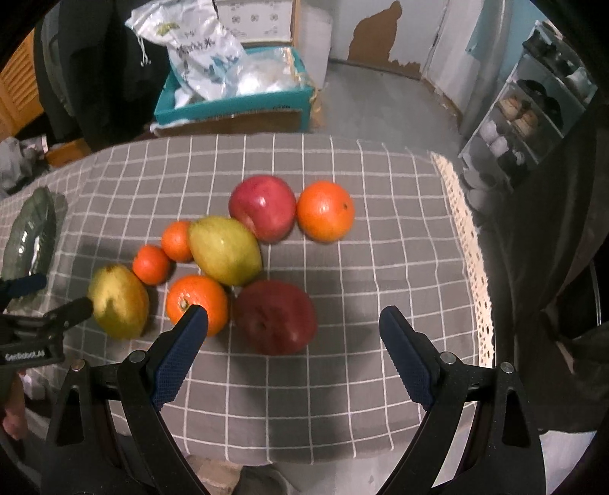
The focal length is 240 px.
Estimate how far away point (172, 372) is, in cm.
6.9
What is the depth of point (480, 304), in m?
0.220
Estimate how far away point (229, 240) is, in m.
0.207
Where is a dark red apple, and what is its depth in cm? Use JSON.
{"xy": [276, 315], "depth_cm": 18.5}
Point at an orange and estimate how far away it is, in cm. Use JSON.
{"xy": [206, 291], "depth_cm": 19.9}
